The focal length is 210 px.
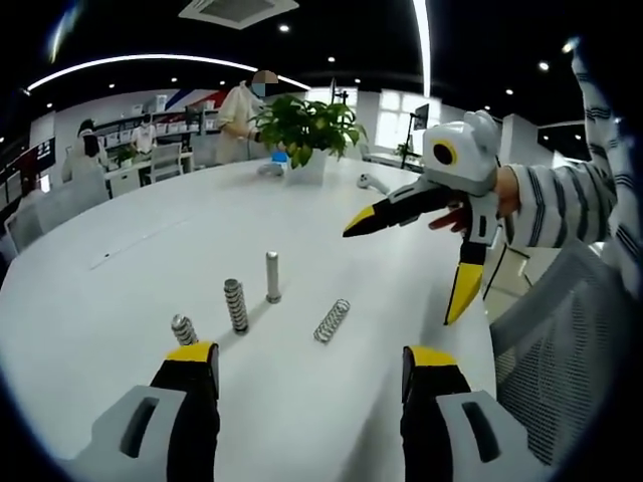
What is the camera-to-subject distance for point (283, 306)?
0.220m

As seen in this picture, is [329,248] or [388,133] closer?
[329,248]

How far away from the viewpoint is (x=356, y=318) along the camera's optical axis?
21.1 centimetres

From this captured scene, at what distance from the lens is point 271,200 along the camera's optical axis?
1.765 ft

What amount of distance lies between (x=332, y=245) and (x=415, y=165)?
3.008 meters

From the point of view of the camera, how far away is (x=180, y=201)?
1.699 feet

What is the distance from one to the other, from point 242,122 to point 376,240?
1.357 meters

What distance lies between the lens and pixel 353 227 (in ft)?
0.813

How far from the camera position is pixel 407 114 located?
4.310m

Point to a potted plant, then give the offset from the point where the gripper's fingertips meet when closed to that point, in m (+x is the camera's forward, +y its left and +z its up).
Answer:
(302,136), offset (0.494, 0.045, 0.423)

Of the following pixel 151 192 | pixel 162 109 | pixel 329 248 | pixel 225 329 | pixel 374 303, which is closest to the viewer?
pixel 225 329

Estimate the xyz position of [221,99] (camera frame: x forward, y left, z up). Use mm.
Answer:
(4534, 2719, 4325)

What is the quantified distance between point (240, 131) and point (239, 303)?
4.685ft

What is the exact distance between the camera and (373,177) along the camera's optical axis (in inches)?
28.36

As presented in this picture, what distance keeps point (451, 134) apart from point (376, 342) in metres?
0.210

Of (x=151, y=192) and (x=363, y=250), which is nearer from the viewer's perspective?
(x=363, y=250)

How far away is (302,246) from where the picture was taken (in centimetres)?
33.6

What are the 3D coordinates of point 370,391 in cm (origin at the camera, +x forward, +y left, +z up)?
(14.0, -4.4, -11.4)

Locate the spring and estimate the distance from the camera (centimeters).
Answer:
[332, 318], 20.2 centimeters

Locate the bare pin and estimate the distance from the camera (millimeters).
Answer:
[272,276], 208 millimeters
